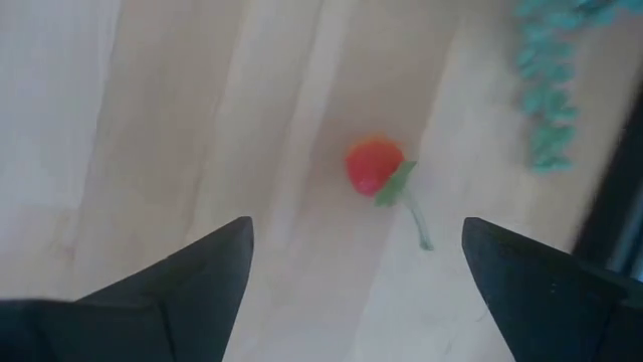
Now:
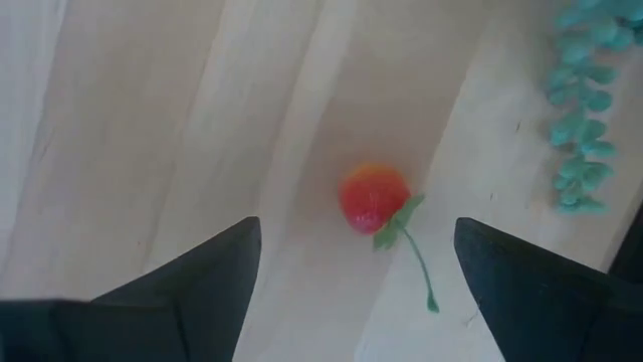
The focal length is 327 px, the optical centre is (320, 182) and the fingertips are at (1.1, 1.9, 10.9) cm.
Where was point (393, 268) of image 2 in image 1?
[394, 226]
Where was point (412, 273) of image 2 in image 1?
[410, 227]
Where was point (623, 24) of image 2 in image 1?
[572, 9]
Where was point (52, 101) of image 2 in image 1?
[109, 102]
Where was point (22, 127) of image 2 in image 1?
[87, 125]
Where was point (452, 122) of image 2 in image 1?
[438, 98]
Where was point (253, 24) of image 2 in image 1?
[267, 27]
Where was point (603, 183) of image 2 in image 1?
[570, 143]
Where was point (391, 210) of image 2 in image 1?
[388, 173]
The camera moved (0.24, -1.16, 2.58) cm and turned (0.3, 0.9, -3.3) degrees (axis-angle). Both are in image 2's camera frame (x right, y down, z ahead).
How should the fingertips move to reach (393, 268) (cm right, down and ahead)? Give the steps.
In image 1: (394, 226)
Lens distortion: small
Corrected for the turn = (394, 226) rotated by (-0.3, -0.9, 3.3) degrees = (386, 232)
Disparity in y = 232 − 268 = -36 px
Pixels from centre = 232 − 182 = 50 px
Depth = (focal length × move down − pixels from centre × move ahead) / disparity = (327 × (-1.16) − 50 × 2.58) / (-36) = (-379.32 − 129) / (-36) = -508.32 / (-36) = 14.1 cm
Right of the camera = (x − centre x) × depth / focal length = (393 − 320) × 14.1 / 327 = 3.1 cm
Down from the camera = (y − centre y) × depth / focal length = (268 − 182) × 14.1 / 327 = 3.7 cm
From the fingertips = (right, down, depth) − fingertips = (3.1, 3.7, 14.1) − (1.1, 1.9, 10.9) = (2.0, 1.8, 3.2) cm
Between the fingers? no
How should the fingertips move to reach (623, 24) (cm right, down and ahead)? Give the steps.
In image 1: (572, 9)
Lens distortion: small
Corrected for the turn = (572, 9) rotated by (-0.3, -0.9, 3.3) degrees = (573, 28)
Disparity in x = 573 − 623 = -50 px
Pixels from centre = 573 − 320 = 253 px
Depth = (focal length × move right − pixels from centre × move ahead) / disparity = (327 × 0.24 − 253 × 2.58) / (-50) = (78.48 − 652.74) / (-50) = -574.26 / (-50) = 11.5 cm
Right of the camera ≈ 10.8 cm
Down from the camera ≈ -5.6 cm
From the fingertips = (right, down, depth) − fingertips = (10.8, -5.6, 11.5) − (1.1, 1.9, 10.9) = (9.7, -7.5, 0.6) cm
Between the fingers? no
